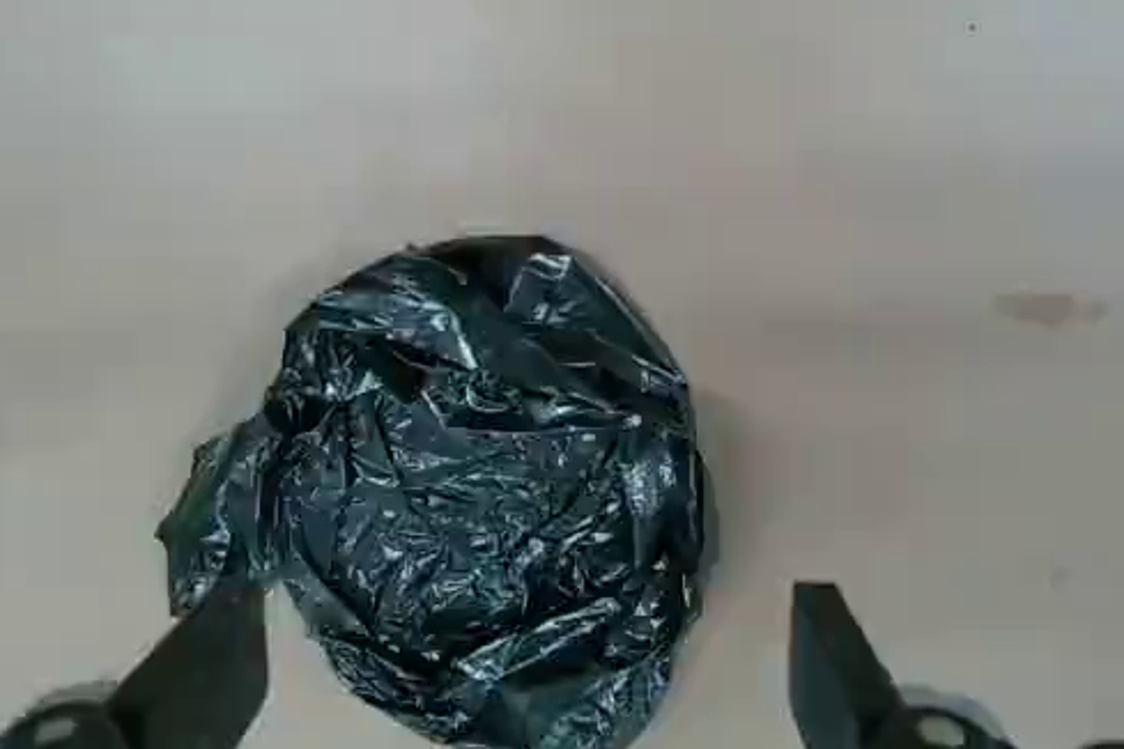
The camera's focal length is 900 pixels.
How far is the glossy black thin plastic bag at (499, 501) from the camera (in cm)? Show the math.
Physical size: about 32.5 cm
Edge pixels: (276, 376), (697, 612)
Size in pixels = sqrt((697 - 276)^2 + (612 - 376)^2) = 483 px
Distance from the camera = focal length * physical size / size in pixels = 900 * 32.5 / 483 = 60.6 cm
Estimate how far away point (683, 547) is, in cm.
61.1
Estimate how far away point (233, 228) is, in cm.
60.9
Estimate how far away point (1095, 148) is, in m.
0.577
